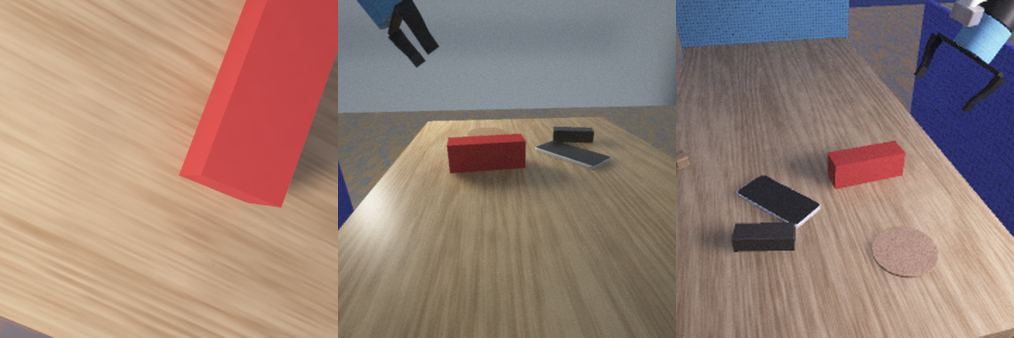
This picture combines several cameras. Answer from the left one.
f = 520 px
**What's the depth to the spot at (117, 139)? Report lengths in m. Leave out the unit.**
0.314

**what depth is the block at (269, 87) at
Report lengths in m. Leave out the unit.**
0.276

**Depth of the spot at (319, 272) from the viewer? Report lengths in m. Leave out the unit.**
0.338

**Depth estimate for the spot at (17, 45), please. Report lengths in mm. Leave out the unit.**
304

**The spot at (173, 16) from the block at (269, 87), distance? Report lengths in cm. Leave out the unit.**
8.6

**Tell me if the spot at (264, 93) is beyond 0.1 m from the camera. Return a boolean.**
true

